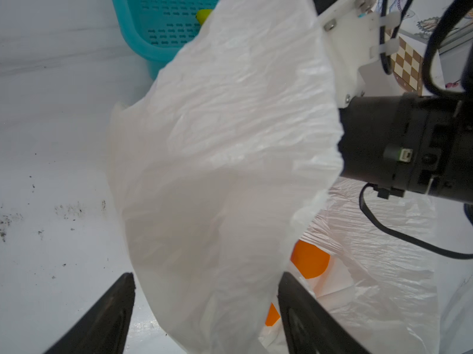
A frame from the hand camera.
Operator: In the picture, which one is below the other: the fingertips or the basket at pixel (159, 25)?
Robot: The fingertips
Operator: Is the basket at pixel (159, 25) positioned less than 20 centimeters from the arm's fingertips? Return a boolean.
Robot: False
